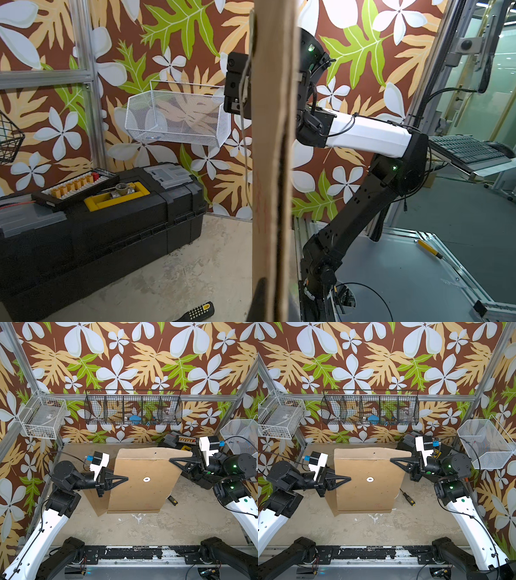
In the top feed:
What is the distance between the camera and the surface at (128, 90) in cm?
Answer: 77.9
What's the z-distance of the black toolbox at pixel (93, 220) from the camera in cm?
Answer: 48.3
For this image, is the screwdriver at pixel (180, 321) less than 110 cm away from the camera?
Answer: Yep.
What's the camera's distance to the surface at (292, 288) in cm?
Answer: 60.1
